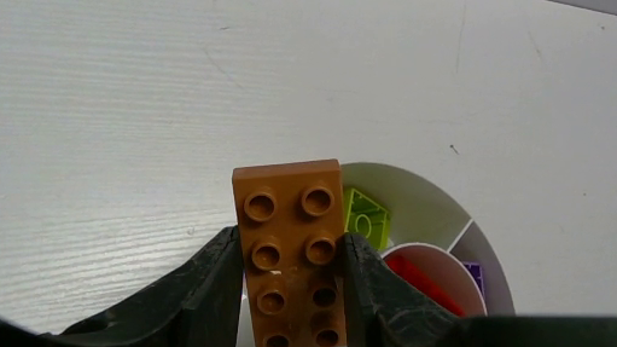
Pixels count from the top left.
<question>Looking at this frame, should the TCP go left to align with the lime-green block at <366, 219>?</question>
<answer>No</answer>
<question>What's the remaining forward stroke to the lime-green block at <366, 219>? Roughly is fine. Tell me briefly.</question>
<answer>About 7 centimetres, forward only.</answer>
